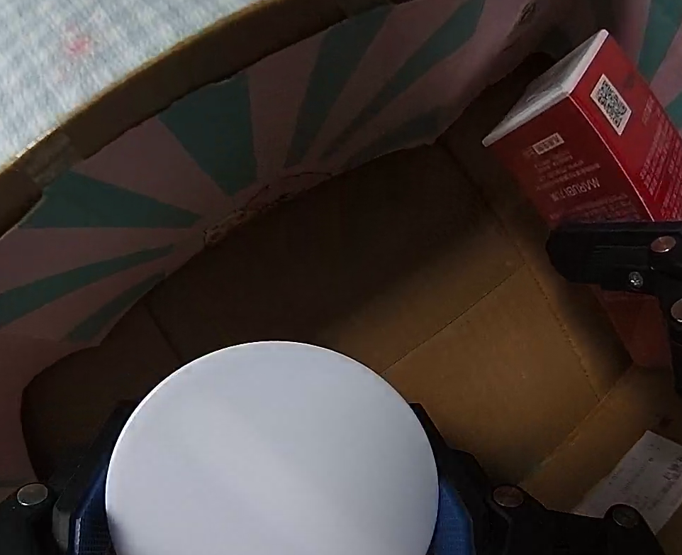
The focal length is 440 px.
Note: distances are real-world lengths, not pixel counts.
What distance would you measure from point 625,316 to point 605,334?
5.3 centimetres

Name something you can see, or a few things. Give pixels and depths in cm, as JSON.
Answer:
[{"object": "white round jar", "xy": [273, 495], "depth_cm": 7.5}]

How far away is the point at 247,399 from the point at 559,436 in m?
0.15

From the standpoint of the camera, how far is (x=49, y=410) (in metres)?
0.14

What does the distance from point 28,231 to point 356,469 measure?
3.22 inches

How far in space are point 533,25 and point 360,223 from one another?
0.11 m

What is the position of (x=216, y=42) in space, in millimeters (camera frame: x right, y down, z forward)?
(-20, -42, 67)

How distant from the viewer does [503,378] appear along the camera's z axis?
166 mm

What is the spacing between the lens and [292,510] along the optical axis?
7.5cm

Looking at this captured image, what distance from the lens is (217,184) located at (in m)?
0.11

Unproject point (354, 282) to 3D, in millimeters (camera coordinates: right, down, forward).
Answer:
(5, 2, 161)

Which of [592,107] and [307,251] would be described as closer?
[592,107]

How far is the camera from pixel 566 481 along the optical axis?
128mm

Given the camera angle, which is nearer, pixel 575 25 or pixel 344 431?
pixel 344 431

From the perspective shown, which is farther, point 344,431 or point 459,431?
point 459,431

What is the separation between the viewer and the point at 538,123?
0.11 meters

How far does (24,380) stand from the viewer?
0.415ft

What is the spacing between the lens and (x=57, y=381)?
0.14 m
